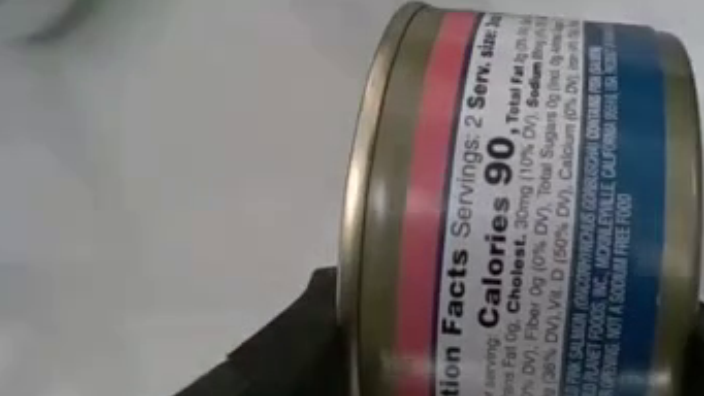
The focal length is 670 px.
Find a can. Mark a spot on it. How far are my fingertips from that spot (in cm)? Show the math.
Where the fingertips would meet: at (494, 299), depth ≈ 10.9 cm
Can: at (521, 225), depth ≈ 7.8 cm
Ahead = object depth - fingertip depth = 7.8 - 10.9 = -3.1 cm
Right of the fingertips ≈ 0.0 cm
Down from the fingertips ≈ -1.4 cm
Total distance = √(ahead² + right² + down²) = √((-3.1)² + 0.0² + (-1.4)²) = 3.4 cm
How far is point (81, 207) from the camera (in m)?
0.261
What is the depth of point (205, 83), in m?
0.237
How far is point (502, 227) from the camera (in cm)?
7.8
